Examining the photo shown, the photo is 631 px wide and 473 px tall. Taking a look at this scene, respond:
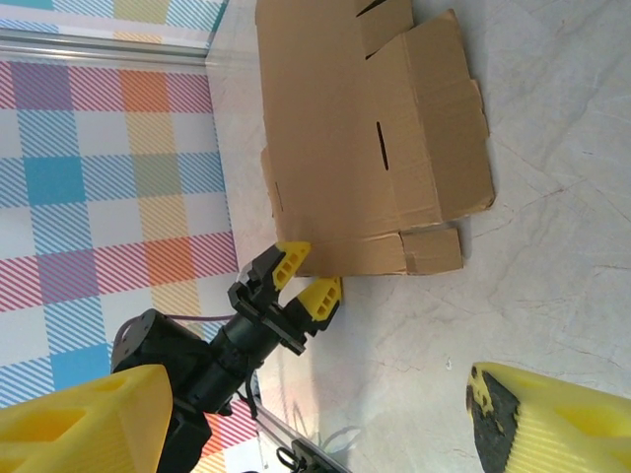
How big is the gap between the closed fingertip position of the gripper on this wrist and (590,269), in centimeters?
18.8

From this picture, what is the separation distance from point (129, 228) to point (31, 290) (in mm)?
189

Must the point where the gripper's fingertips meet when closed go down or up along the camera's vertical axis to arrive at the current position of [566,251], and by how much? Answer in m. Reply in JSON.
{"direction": "up", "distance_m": 0.027}

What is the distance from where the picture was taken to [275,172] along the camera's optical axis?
1.614 feet

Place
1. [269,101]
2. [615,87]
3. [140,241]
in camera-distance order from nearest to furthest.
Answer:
1. [615,87]
2. [269,101]
3. [140,241]

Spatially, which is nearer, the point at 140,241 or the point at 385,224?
the point at 385,224

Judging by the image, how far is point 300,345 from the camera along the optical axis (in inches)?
16.01

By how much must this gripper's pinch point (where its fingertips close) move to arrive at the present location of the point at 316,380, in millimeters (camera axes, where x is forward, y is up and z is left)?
(426, -157, -7)

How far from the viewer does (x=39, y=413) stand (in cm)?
7.0

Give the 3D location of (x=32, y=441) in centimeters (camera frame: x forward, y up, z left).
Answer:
(6.1, -3.3, 4.4)

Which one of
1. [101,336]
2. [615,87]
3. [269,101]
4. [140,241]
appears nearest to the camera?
[615,87]

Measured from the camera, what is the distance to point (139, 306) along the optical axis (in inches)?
28.71

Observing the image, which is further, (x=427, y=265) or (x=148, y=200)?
(x=148, y=200)

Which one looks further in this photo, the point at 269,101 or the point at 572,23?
the point at 269,101

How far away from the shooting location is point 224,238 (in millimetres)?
817

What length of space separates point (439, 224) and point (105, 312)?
2.110ft

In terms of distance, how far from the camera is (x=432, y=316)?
31.5cm

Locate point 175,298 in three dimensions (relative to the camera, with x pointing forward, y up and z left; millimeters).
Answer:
(759, -118, 267)

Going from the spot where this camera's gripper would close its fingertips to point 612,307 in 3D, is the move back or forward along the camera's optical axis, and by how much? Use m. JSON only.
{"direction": "forward", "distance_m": 0.107}

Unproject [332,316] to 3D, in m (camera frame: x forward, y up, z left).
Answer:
(0.422, -0.086, -0.024)

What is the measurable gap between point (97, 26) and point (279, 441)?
2.672 feet

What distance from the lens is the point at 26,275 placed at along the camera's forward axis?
655mm

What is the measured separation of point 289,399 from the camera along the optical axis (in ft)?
2.022

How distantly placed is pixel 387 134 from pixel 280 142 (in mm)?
200

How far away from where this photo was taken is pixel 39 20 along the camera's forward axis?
2.148 feet

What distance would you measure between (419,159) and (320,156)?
0.138 meters

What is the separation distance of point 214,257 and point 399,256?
564 millimetres
